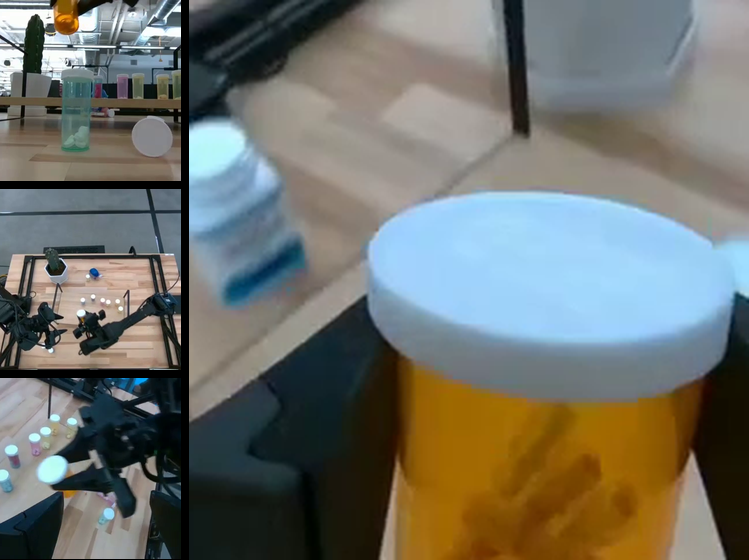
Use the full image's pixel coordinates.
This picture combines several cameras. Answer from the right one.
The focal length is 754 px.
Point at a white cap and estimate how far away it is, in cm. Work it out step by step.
Pixel: (550, 292)
Edges: (367, 283), (728, 309)
Size in the image = √((728 - 367)² + (309 - 283)²) = 362 px
Actual size ≈ 4.3 cm
Depth = focal length · actual size / size in the image = 754 · 4.3 / 362 = 9.0 cm
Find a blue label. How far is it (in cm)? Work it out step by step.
Pixel: (264, 272)
Edges: (224, 302), (303, 253)
Size in the image = √((303 - 224)² + (302 - 253)²) = 93 px
Actual size ≈ 4.5 cm
Depth = focal length · actual size / size in the image = 754 · 4.5 / 93 = 36.5 cm
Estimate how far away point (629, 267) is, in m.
0.094
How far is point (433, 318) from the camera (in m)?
0.085
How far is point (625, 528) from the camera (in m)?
0.090
